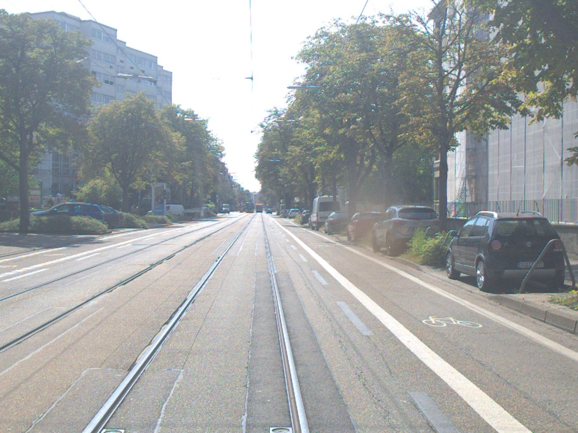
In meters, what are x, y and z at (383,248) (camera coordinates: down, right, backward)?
(1.17, 3.59, -27.57)

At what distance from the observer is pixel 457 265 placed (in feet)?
55.2

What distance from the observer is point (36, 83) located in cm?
3459

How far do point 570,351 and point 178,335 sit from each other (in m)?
4.56

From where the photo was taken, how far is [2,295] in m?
12.3

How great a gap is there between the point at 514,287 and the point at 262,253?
1028 cm

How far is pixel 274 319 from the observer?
9.90 meters

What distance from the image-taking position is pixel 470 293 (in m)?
13.9

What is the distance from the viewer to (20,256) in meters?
22.5

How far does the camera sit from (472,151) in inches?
2215

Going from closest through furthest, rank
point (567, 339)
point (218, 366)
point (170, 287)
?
point (218, 366), point (567, 339), point (170, 287)

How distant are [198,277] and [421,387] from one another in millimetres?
9511

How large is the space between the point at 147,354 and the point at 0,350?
158 centimetres

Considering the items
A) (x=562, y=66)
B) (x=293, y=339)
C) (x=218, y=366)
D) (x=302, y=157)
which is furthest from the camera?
(x=302, y=157)

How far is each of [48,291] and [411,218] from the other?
14.1 m

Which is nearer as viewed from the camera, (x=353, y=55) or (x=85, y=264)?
(x=85, y=264)

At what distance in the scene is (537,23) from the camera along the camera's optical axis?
39.0ft

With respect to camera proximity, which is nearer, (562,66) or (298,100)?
(562,66)

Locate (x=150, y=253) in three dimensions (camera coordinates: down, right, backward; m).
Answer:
(1.12, -4.32, -22.76)

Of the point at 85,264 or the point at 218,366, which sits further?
the point at 85,264

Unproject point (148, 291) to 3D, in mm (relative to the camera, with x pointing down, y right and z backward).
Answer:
(1271, -2485, -12895)

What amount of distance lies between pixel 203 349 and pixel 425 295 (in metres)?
6.35

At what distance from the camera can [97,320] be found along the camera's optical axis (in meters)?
9.63
